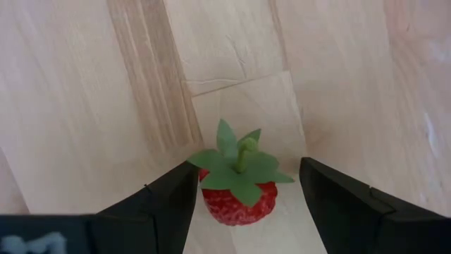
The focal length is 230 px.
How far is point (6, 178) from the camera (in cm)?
10.7
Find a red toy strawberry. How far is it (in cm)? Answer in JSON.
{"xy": [240, 176], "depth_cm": 9.0}
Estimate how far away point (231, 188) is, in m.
0.084
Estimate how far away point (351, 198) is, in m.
0.067
